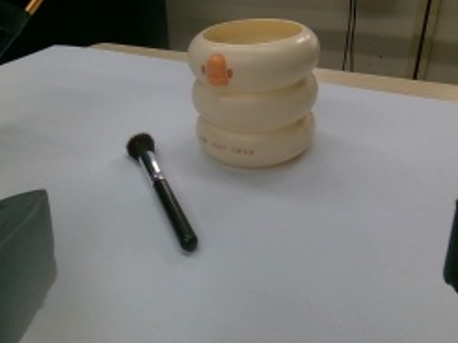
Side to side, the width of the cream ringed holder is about 10 centimetres.
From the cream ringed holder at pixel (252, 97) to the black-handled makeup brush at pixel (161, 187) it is 9 centimetres.
